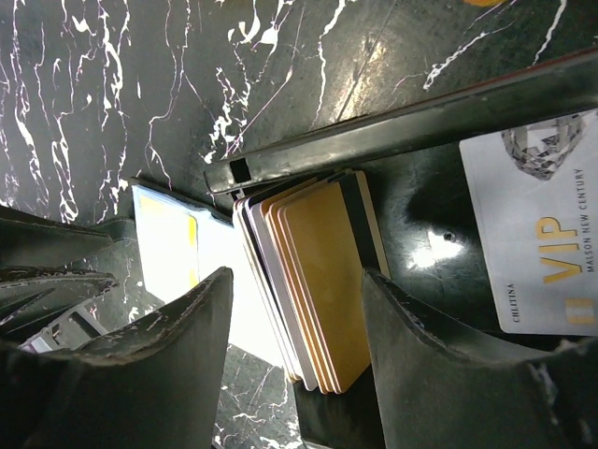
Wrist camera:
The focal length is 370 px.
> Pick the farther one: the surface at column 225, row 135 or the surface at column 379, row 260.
The surface at column 225, row 135
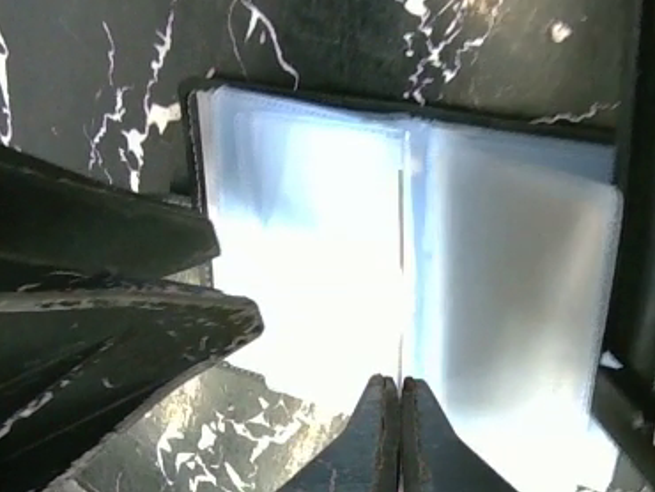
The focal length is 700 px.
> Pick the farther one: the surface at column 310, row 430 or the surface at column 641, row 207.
The surface at column 310, row 430
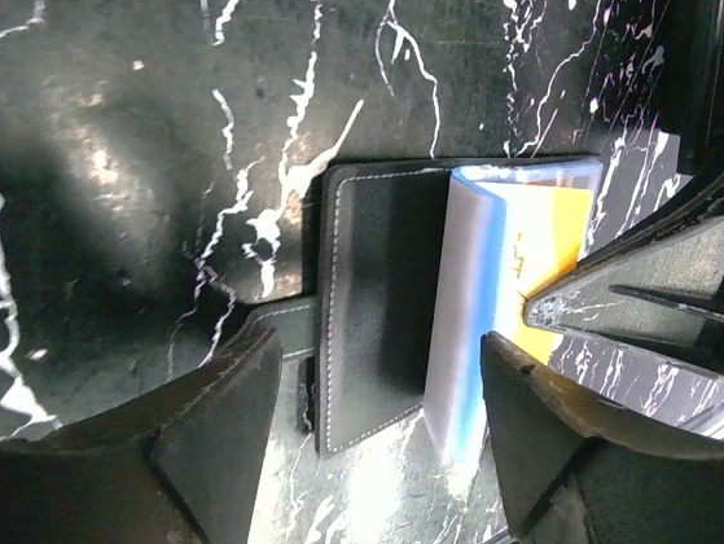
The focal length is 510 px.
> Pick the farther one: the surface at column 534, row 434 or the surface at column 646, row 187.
The surface at column 646, row 187
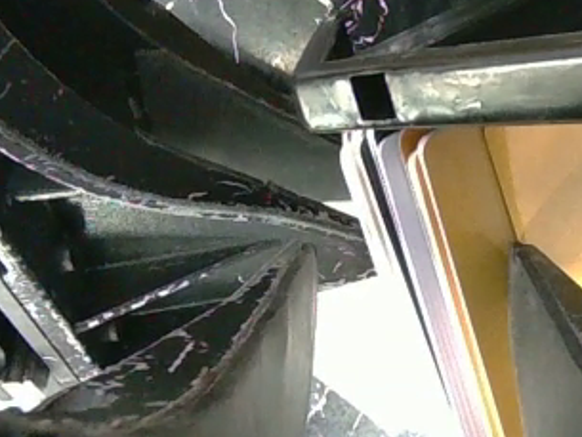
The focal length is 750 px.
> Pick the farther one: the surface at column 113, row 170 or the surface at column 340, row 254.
The surface at column 340, row 254
